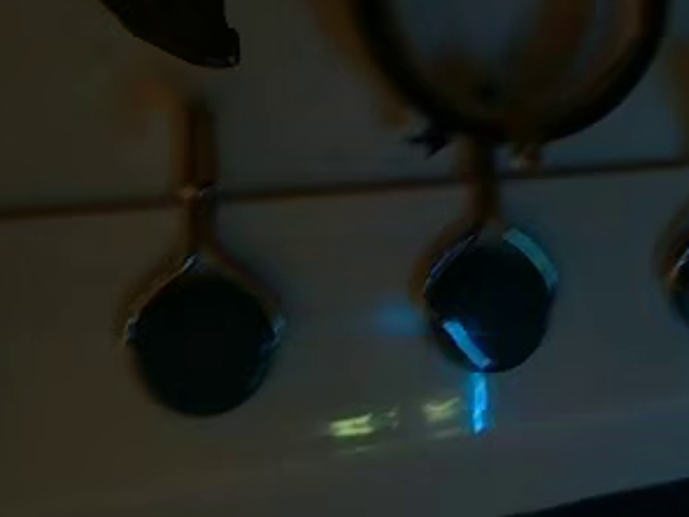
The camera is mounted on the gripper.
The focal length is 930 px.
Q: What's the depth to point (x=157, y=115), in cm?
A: 11.6 centimeters from the camera.
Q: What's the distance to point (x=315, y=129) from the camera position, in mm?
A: Depth: 121 millimeters.
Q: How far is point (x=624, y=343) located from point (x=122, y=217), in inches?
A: Around 3.0 inches.
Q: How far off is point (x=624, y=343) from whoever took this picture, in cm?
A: I'd say 14.1 centimeters.
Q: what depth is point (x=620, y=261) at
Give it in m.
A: The depth is 0.137 meters.
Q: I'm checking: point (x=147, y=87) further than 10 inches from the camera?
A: No.
